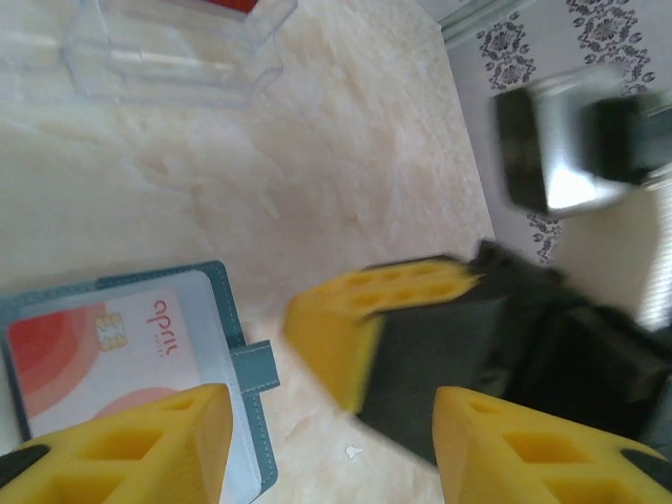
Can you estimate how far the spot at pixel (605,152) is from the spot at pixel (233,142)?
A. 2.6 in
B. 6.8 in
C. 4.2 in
B

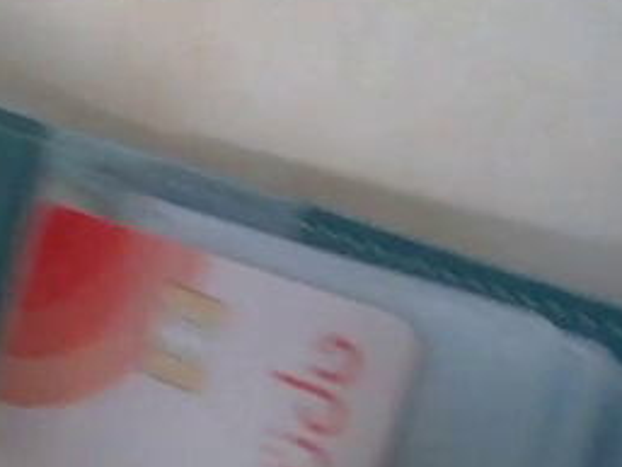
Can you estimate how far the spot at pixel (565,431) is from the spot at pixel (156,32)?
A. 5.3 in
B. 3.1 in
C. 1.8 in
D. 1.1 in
B

